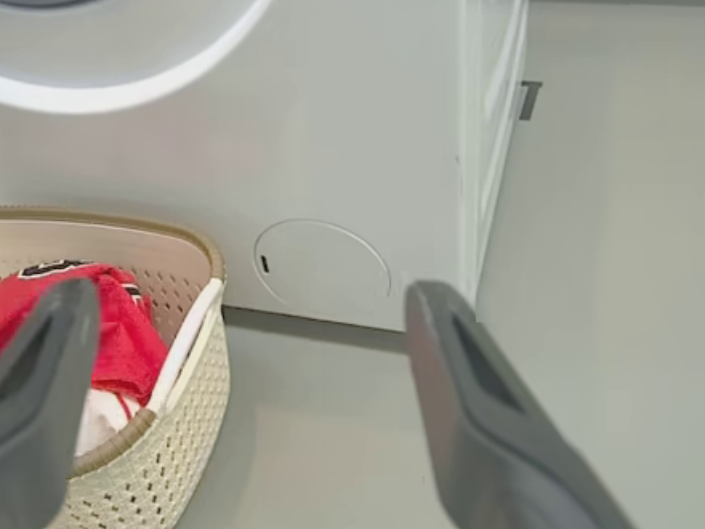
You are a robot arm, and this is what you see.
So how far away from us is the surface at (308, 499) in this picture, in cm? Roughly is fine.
55 centimetres.
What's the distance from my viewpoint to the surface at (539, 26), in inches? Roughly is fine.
42 inches.
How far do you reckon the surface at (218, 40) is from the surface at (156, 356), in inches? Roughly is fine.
9 inches.
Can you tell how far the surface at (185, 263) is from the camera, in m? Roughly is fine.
0.59 metres.
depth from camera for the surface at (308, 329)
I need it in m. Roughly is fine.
0.68 metres.
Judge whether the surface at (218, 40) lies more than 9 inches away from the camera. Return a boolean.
True
